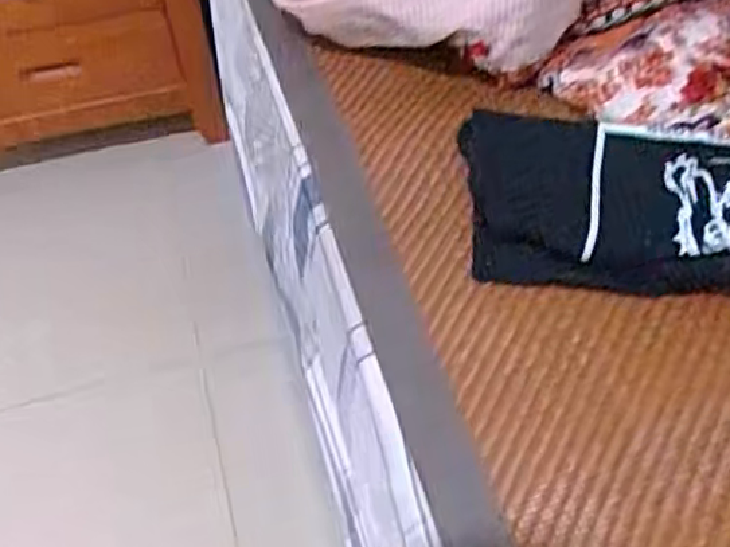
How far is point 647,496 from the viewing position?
54.2 cm

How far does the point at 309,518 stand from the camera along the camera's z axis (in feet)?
4.918

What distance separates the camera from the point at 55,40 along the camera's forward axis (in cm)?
133.0

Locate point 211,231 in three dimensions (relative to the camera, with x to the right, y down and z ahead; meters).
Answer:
(-0.256, -0.070, 1.441)

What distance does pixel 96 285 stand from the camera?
1470 millimetres

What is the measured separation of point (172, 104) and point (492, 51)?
829mm

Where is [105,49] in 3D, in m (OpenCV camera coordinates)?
(-0.407, -0.352, 1.349)

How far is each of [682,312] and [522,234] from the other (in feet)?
0.420

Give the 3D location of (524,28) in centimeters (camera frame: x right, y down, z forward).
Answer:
(13.3, -20.4, 71.4)

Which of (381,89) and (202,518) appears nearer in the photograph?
(381,89)

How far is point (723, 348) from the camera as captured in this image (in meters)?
0.608

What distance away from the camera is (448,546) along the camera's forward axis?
0.552 meters

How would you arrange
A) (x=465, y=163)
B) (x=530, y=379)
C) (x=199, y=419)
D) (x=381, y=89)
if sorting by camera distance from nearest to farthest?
(x=530, y=379) < (x=465, y=163) < (x=381, y=89) < (x=199, y=419)

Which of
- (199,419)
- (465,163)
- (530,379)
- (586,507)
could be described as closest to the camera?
(586,507)

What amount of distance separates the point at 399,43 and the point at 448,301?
256 millimetres

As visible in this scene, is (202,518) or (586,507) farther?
(202,518)

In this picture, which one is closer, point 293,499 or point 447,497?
point 447,497

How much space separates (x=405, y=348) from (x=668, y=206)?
0.220 metres

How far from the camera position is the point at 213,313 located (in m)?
1.475

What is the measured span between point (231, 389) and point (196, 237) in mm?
273

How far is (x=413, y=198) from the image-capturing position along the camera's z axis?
0.712m

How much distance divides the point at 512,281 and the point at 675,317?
11.9cm

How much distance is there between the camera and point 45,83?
4.573ft
